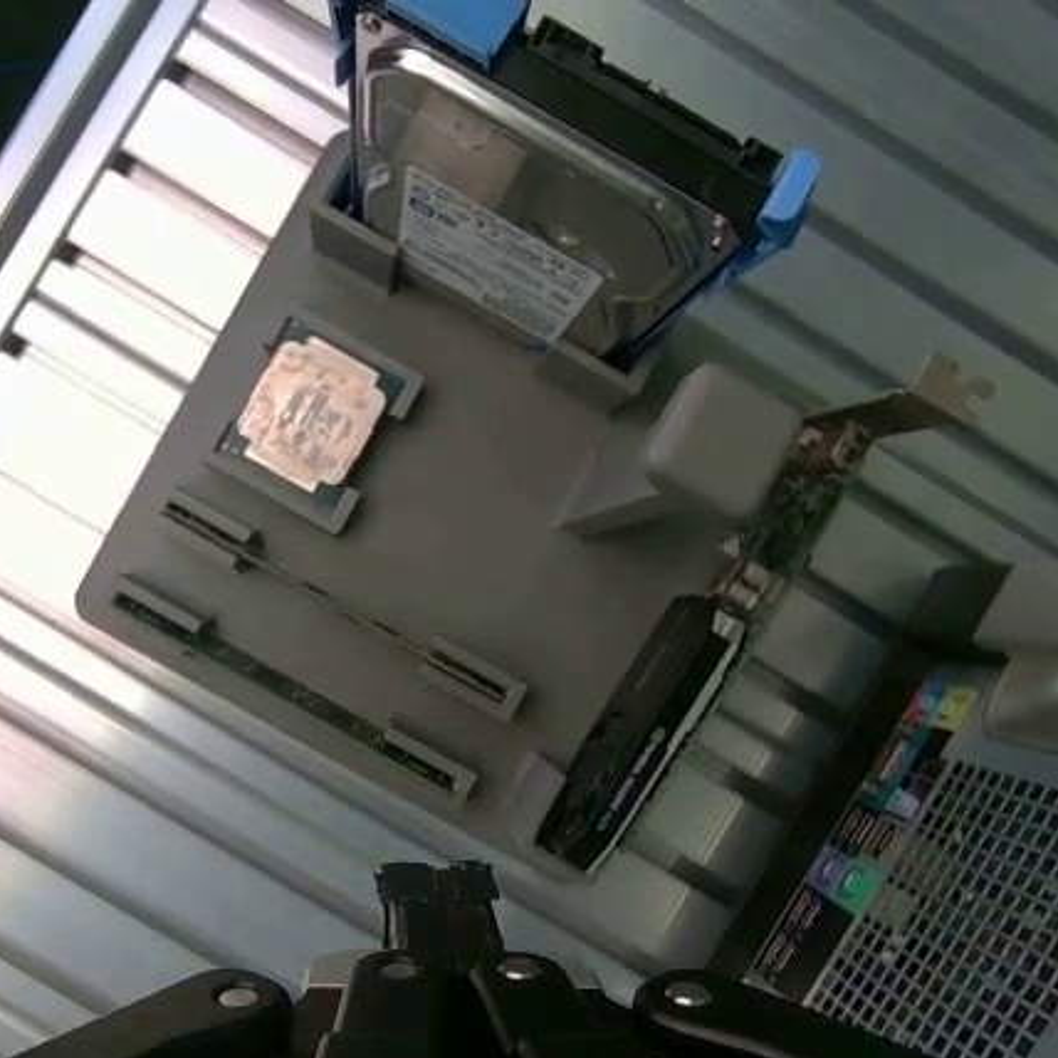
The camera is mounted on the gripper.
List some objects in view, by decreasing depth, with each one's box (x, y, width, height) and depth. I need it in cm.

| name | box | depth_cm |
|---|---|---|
| gray plastic tray | [77, 146, 642, 702] | 35.9 |
| cpu processor chip | [235, 336, 151, 156] | 34.6 |
| silver hard drive | [356, 15, 388, 343] | 25.2 |

